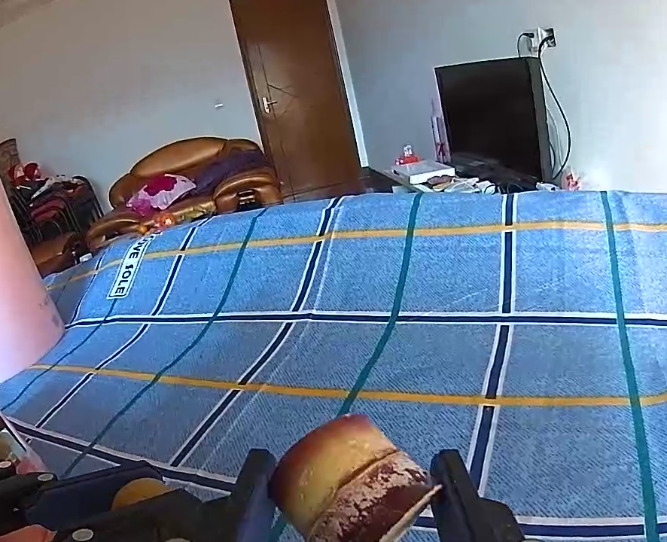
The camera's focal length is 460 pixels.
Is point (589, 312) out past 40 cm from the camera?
no
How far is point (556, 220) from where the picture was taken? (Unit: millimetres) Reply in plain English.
Point (556, 220) is at a depth of 315 mm.
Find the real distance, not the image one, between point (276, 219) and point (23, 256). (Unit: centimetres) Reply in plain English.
The vector from point (276, 219) to point (23, 256) has a length of 28.3 cm.
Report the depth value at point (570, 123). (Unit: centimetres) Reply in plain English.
Relative to the camera, point (570, 123) sits at a depth of 140.3 cm.
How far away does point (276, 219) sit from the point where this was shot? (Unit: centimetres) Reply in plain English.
The z-distance from the camera to point (276, 219) is 42.6 cm.
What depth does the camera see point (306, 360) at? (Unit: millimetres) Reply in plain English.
The distance from the camera to point (306, 360) is 299 mm.
